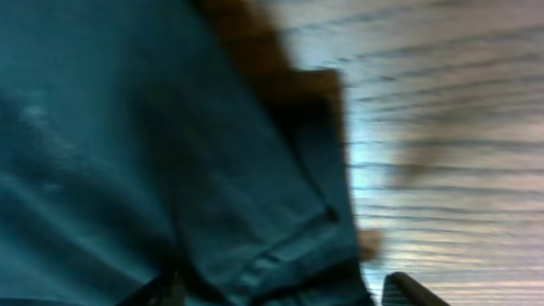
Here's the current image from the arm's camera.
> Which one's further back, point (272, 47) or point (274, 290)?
Point (274, 290)
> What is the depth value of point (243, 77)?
Around 8.6 centimeters
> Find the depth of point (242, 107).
Around 8.4 centimeters
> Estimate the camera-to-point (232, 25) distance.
Around 7.8 centimeters
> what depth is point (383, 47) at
Around 7.5 centimeters
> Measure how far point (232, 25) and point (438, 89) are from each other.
Around 5.0 centimeters
